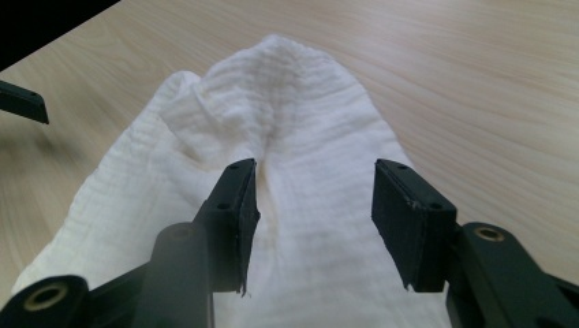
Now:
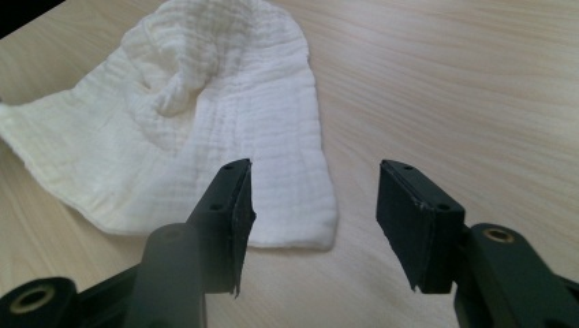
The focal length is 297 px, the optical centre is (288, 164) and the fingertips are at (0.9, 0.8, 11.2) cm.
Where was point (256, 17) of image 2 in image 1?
[301, 65]
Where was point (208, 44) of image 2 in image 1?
[266, 103]
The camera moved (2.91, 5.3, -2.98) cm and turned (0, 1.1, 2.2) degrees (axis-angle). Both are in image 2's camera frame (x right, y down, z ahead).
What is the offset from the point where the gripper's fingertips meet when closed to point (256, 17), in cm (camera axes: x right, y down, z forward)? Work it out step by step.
Same point in image 1: (301, 65)
Lens distortion: small
With the camera's turn undone = (301, 65) rotated by (0, -1.1, -2.2) degrees = (291, 65)
Disparity in y = 65 - 17 = 48 px
Pixels from centre = 65 - 164 = -99 px
Depth = (focal length · move down - pixels from centre · move ahead) / disparity = (297 · 5.3 - (-99) · (-2.98)) / 48 = (1574.1 - 295.02) / 48 = 1279.08 / 48 = 26.6 cm
Right of the camera ≈ -2.9 cm
Down from the camera ≈ -13.3 cm
Offset = (right, down, depth) - fingertips = (-2.9, -13.3, 26.6) - (0.9, 0.8, 11.2) = (-3.8, -14.1, 15.4) cm
Would the fingertips close on that exact spot? no
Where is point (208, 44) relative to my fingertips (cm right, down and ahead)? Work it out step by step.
Same point in image 1: (266, 103)
Lens distortion: small
With the camera's turn undone = (266, 103) rotated by (0, -1.1, -2.2) degrees = (258, 104)
Disparity in y = 104 - 44 = 60 px
Pixels from centre = 104 - 164 = -60 px
Depth = (focal length · move down - pixels from centre · move ahead) / disparity = (297 · 5.3 - (-60) · (-2.98)) / 60 = (1574.1 - 178.8) / 60 = 1395.3 / 60 = 23.3 cm
Right of the camera = (x - centre x) · depth / focal length = (208 - 288) · 23.3 / 297 = -6.3 cm
Down from the camera = (y - centre y) · depth / focal length = (44 - 164) · 23.3 / 297 = -9.4 cm
Offset = (right, down, depth) - fingertips = (-6.3, -9.4, 23.3) - (0.9, 0.8, 11.2) = (-7.2, -10.2, 12.1) cm
Would the fingertips close on that exact spot? no
